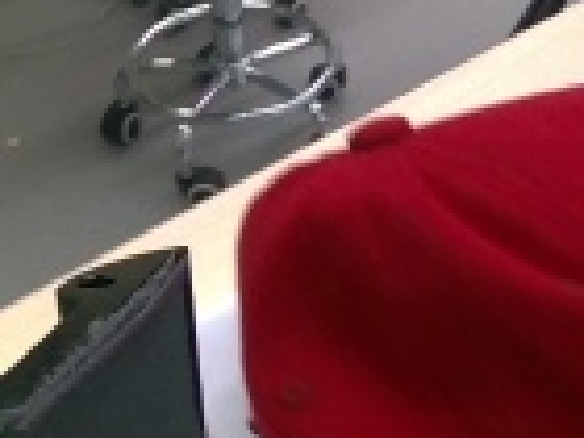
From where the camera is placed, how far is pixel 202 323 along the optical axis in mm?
355

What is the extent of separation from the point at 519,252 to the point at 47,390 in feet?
0.466

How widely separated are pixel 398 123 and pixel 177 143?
126.9 cm

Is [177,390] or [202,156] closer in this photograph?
[177,390]

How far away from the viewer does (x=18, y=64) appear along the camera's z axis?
167.8cm

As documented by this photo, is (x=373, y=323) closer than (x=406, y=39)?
Yes

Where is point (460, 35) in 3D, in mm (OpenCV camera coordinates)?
(322, -347, 1702)

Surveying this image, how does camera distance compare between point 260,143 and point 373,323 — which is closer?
point 373,323

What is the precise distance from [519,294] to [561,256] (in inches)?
0.84

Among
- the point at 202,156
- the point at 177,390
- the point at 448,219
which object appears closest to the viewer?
the point at 177,390

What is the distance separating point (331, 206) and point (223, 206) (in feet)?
0.738

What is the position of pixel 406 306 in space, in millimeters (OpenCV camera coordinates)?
(25, 19, 197)

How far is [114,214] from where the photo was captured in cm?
135.9

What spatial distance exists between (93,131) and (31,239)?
9.98 inches

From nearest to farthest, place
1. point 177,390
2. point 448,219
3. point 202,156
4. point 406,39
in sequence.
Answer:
point 177,390 → point 448,219 → point 202,156 → point 406,39

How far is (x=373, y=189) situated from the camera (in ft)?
0.676

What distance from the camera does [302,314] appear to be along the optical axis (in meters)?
0.211

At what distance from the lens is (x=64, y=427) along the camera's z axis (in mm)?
76

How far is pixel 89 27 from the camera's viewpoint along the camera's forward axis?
1.762 metres

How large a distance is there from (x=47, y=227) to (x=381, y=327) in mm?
1203

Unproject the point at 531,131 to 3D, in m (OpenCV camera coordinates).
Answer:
(0.061, -0.022, 0.223)

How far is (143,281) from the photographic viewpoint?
0.097 m

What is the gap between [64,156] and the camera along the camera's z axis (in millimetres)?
1474
